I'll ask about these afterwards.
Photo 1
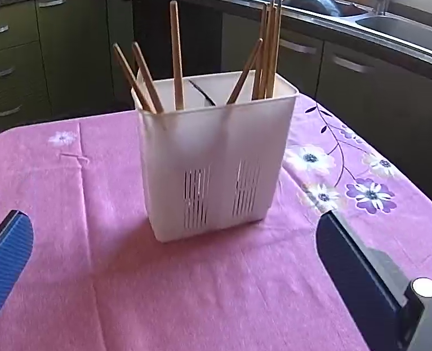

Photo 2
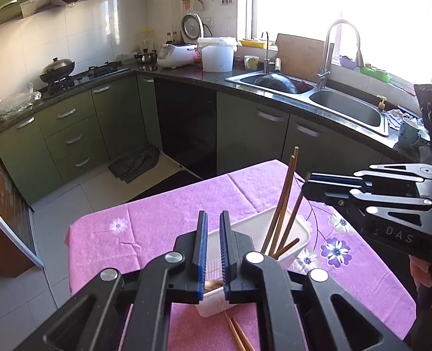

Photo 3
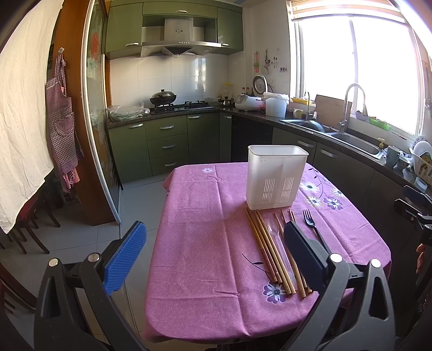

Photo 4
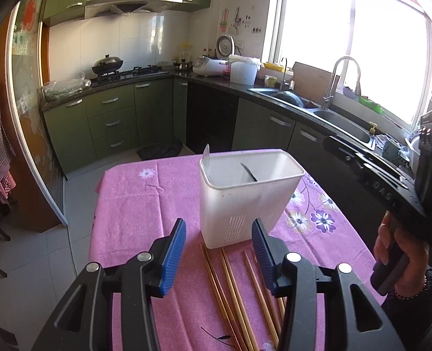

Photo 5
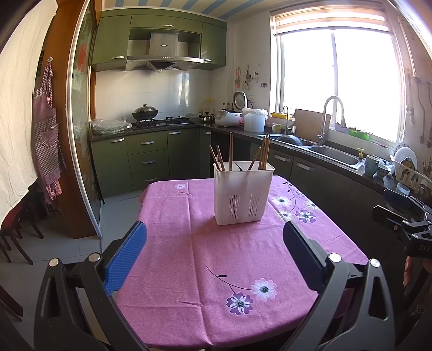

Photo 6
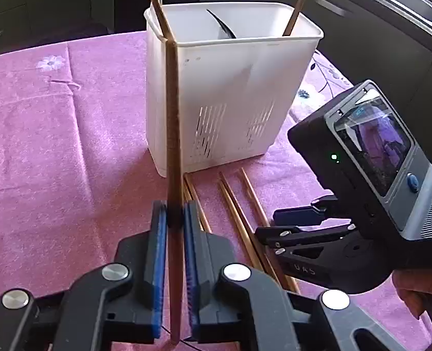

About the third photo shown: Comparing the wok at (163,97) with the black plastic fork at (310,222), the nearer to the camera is the black plastic fork.
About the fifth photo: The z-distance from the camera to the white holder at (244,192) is 395 mm.
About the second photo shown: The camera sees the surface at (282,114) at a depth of 782 mm.
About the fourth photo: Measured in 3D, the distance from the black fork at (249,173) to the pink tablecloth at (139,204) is 247 mm.
